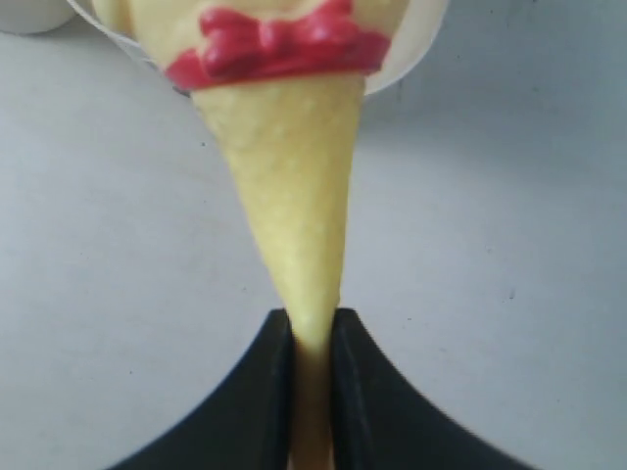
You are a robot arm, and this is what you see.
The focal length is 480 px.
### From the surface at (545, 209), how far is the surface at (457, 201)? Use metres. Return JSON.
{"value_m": 0.070}

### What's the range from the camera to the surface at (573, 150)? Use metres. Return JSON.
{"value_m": 0.379}

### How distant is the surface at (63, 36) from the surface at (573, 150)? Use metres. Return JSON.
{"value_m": 0.388}

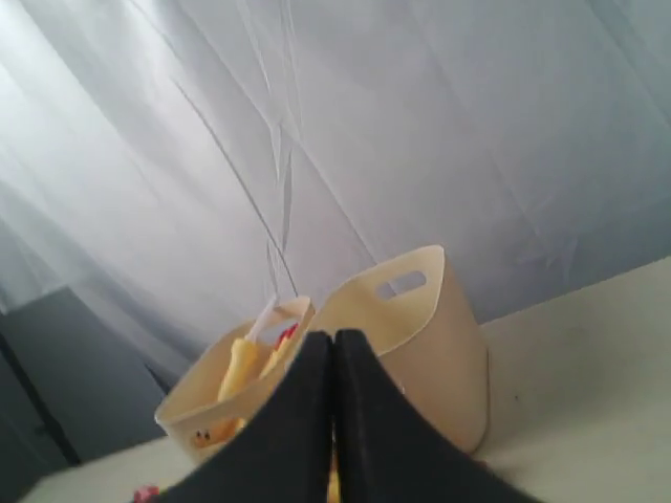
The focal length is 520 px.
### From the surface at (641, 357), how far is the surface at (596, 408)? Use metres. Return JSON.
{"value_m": 0.077}

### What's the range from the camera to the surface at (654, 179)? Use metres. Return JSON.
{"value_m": 0.721}

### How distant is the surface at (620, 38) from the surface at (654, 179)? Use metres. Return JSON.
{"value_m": 0.199}

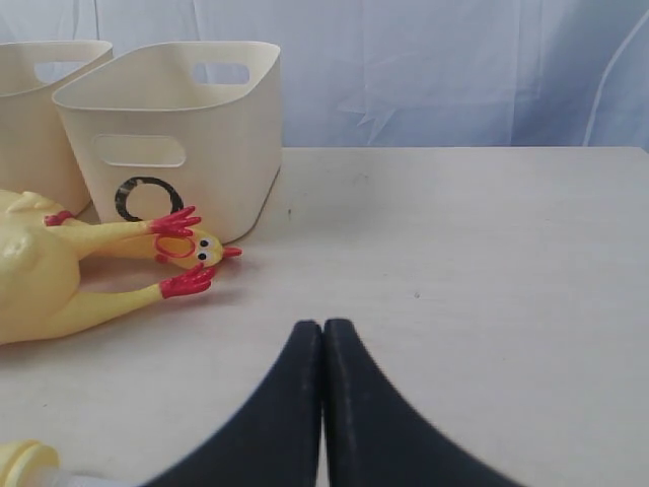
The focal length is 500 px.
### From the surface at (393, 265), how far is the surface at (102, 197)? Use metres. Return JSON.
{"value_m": 0.279}

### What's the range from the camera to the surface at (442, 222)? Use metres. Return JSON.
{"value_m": 0.527}

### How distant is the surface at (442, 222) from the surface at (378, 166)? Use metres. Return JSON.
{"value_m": 0.147}

